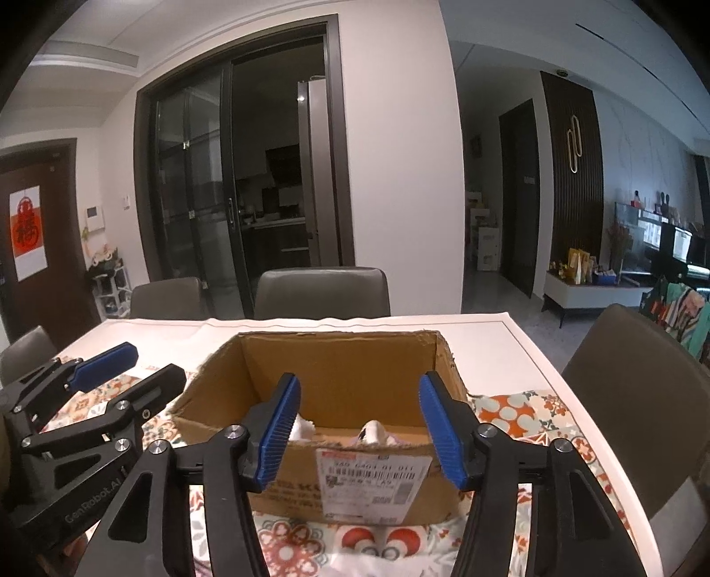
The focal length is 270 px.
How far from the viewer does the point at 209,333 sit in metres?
0.64

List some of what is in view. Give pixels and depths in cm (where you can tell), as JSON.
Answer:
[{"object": "dark glass sliding door", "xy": [207, 177]}, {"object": "shipping label", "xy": [373, 484], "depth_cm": 16.5}, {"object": "open cardboard box", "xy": [302, 488], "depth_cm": 17.7}]

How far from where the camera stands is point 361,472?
15.9 centimetres

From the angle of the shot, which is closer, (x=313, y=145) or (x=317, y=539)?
(x=317, y=539)

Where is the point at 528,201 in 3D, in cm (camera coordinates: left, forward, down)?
(-179.0, 234.4, -110.1)

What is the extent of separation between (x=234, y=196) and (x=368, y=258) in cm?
90.8

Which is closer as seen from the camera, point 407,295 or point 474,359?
point 474,359

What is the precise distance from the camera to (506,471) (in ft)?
0.19

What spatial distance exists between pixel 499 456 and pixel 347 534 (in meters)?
0.24

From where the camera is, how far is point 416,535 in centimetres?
19.5

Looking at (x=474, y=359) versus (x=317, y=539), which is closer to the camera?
(x=317, y=539)

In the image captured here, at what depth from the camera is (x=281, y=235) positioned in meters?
3.33

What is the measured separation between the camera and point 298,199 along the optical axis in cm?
346.6

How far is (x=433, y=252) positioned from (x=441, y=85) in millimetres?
926

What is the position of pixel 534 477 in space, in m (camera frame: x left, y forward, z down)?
(-0.056, 0.061, 0.055)

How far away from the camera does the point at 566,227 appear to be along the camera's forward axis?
1.86m

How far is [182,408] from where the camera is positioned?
0.605 ft

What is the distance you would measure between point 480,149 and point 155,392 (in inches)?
162.30
